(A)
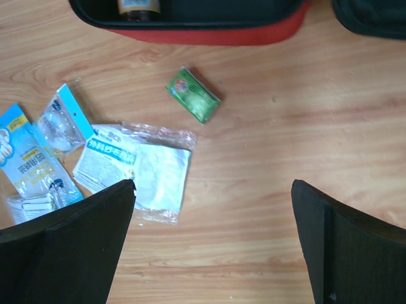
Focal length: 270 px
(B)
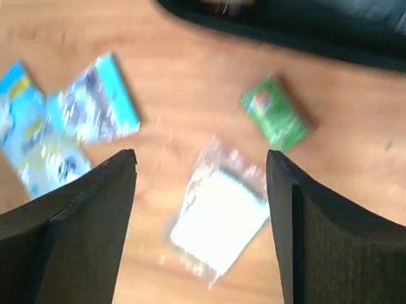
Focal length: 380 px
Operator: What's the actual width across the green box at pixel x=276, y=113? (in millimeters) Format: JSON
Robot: {"result_mm": 38}
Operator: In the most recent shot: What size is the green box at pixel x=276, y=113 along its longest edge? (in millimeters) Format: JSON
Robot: {"result_mm": 59}
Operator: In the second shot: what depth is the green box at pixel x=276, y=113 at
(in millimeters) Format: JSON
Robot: {"result_mm": 312}
